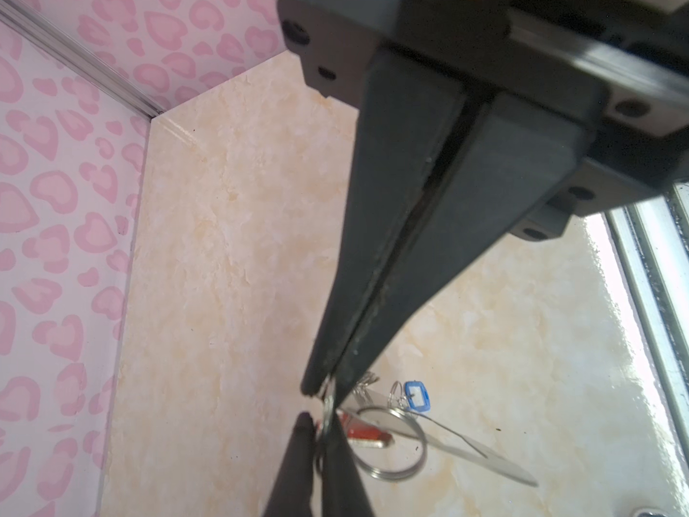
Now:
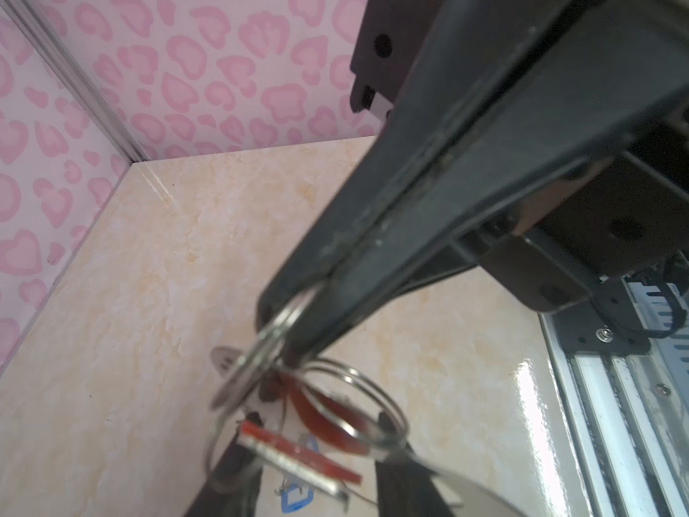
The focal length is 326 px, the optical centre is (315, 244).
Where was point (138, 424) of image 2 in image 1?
[234, 342]
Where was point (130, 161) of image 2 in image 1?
[148, 117]
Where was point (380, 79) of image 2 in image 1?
moved
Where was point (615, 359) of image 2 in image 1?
[678, 186]
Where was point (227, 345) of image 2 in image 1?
[285, 266]
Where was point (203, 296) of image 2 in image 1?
[253, 228]
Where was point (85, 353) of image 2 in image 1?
[176, 299]
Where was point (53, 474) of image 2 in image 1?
[187, 387]
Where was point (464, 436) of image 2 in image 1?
[512, 295]
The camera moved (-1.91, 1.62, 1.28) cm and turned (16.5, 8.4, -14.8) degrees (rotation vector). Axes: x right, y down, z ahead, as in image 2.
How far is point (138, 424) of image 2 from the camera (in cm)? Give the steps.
Match in image 1: (234, 342)
Lens distortion: small, but non-square pixels can throw off triangulation
Estimated depth ≈ 38.1 cm
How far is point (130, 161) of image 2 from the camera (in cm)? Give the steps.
Match in image 1: (148, 117)
Lens distortion: small, but non-square pixels can throw off triangulation
Estimated depth ≈ 73.7 cm
